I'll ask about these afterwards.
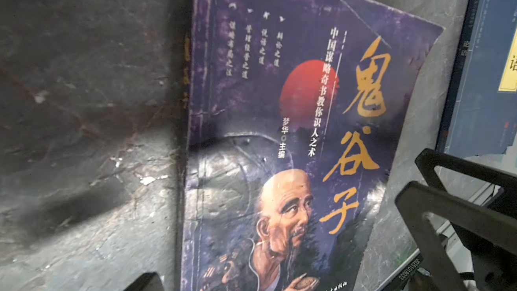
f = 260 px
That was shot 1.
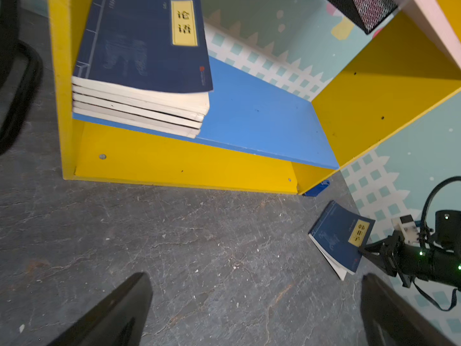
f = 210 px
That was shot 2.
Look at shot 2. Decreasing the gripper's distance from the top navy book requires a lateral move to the left.
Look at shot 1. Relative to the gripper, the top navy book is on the right.
